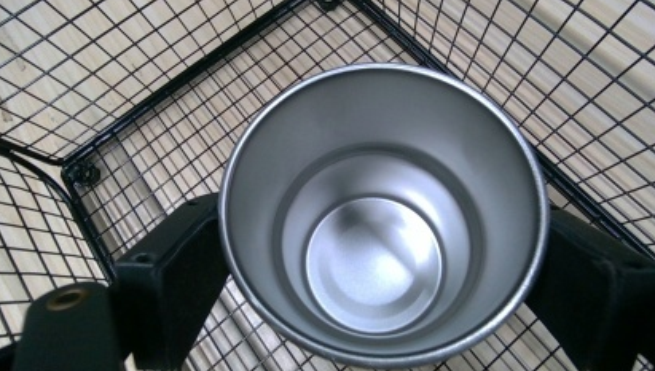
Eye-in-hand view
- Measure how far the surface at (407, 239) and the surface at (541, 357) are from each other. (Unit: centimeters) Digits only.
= 9.5
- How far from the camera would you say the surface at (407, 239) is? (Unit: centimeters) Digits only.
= 11.7
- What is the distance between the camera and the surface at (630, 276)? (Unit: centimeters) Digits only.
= 5.8
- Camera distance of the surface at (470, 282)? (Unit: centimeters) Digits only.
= 9.3
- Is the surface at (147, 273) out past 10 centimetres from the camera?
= no
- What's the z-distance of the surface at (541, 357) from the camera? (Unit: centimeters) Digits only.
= 15.1
